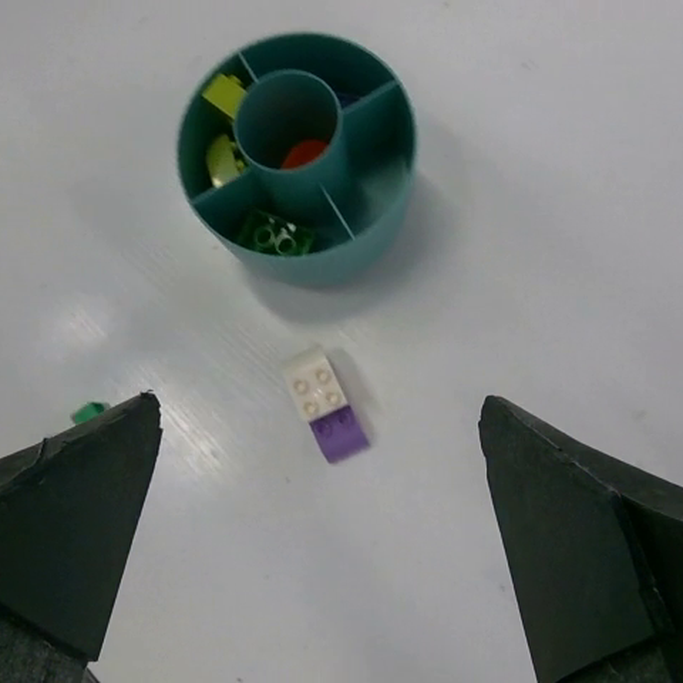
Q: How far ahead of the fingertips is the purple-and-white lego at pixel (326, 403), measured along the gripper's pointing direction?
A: 0.123 m
